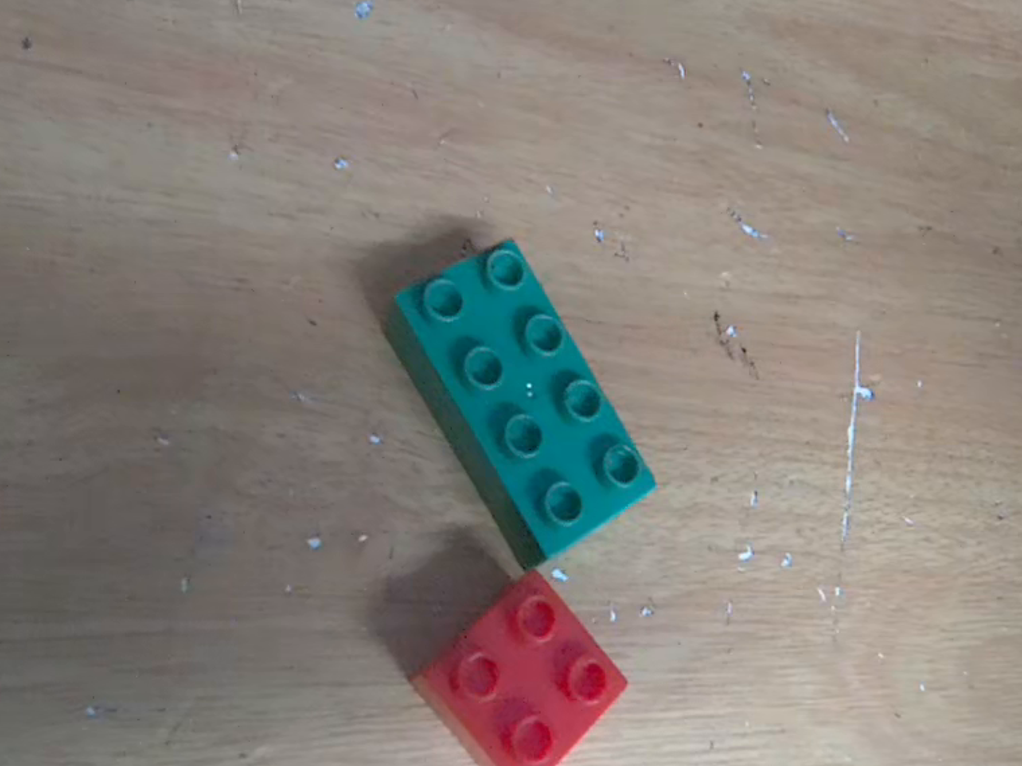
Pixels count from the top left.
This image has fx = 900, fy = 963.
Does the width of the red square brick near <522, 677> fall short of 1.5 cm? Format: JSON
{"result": false}
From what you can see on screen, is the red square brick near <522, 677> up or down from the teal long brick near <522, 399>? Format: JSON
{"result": "down"}
